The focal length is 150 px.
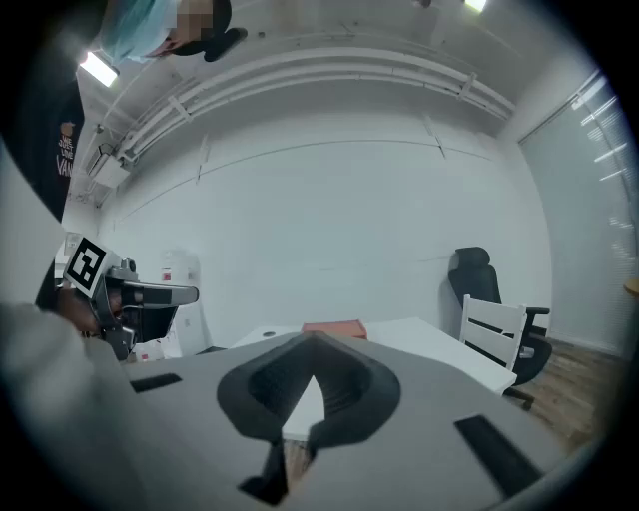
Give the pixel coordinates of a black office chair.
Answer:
(477, 279)

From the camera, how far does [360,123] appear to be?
3.800 ft

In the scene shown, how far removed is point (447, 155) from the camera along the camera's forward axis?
103.1 cm

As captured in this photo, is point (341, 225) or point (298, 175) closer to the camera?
point (341, 225)

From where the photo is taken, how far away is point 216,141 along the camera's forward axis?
1345 mm

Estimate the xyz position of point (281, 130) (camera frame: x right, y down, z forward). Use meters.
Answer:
(-0.394, -1.239, 1.239)

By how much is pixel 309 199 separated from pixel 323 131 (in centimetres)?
74.0

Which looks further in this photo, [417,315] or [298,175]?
[298,175]

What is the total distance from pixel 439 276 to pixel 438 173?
2.934 feet

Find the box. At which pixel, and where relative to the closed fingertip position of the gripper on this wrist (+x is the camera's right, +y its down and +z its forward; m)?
(334,326), offset (0.066, 0.247, 0.474)

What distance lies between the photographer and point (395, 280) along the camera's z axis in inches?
38.63

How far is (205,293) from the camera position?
1.135 metres

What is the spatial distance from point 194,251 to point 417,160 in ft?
7.236

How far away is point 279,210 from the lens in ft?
3.712

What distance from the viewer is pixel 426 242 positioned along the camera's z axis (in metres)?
0.984

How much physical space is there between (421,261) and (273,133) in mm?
1780

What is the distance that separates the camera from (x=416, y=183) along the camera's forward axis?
3.405 feet

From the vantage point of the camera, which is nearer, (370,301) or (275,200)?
(370,301)

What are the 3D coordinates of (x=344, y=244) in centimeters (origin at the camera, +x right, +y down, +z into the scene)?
(17.2, -6.8, 104.8)
